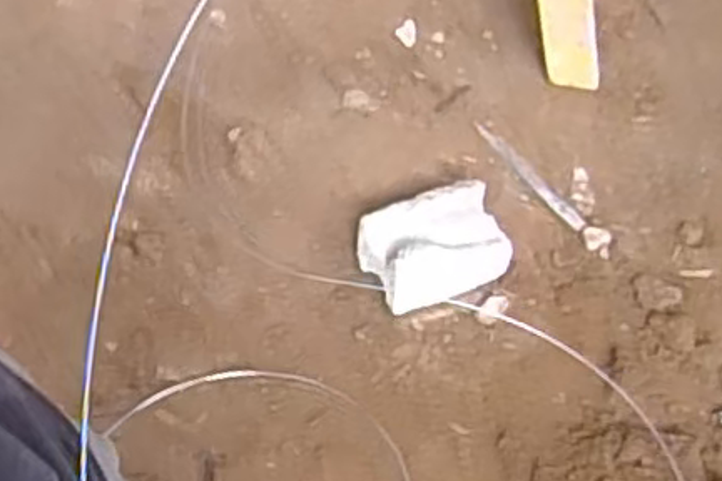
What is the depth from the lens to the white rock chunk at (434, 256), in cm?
147.5
